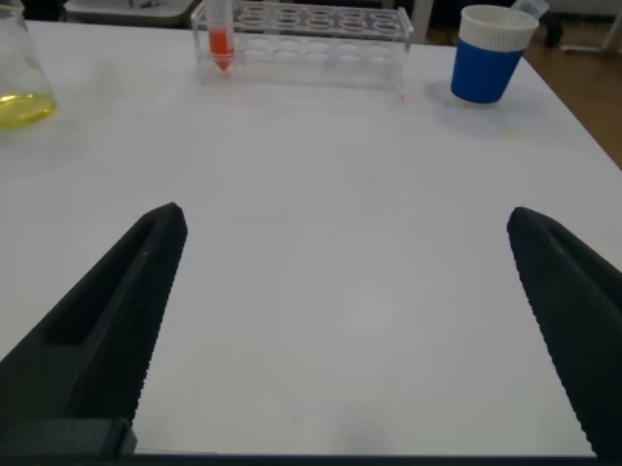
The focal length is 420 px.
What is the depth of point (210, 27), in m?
0.46
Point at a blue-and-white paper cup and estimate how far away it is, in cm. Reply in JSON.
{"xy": [498, 27], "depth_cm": 41.6}
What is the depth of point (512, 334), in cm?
26.9
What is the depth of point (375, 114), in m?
0.46
